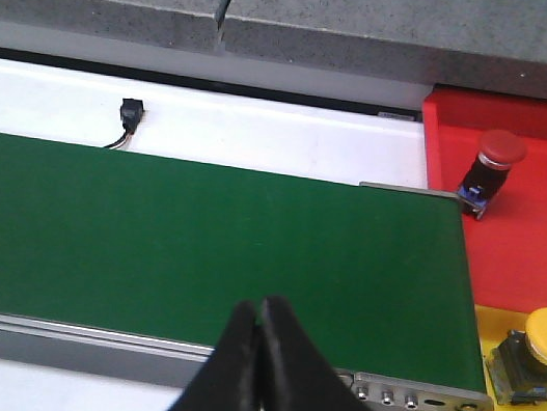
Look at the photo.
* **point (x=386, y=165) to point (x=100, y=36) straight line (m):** 0.33
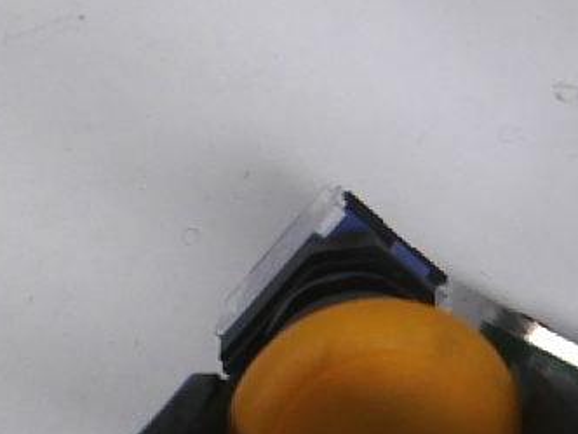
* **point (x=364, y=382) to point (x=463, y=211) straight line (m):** 0.17
